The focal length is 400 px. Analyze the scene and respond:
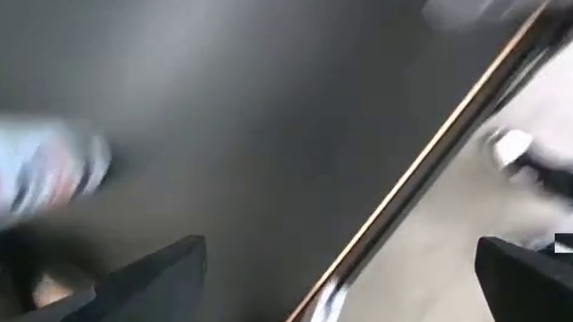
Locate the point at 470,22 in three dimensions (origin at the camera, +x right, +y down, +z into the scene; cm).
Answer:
(15.3, -11.5, 32.6)

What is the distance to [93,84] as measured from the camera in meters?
0.32

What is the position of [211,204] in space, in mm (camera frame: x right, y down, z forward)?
(-63, 37, 331)

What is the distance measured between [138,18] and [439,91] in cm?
25.0

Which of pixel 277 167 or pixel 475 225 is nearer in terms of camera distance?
pixel 277 167

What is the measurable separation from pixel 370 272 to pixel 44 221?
110.8 cm

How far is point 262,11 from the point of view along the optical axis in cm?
31.9

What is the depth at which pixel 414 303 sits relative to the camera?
128.5 cm

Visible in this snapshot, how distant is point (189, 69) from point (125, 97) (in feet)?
0.18

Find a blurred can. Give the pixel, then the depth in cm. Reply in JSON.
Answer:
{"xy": [3, 186], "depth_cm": 19.2}

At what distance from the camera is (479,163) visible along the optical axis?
1.25m

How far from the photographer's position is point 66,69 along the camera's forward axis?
0.32m

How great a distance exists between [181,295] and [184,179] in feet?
0.81

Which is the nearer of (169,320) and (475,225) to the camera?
(169,320)

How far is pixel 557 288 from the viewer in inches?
2.81

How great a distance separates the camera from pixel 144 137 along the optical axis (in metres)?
0.32

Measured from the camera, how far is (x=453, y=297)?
1.29 m

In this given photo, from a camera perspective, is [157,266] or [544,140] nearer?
[157,266]
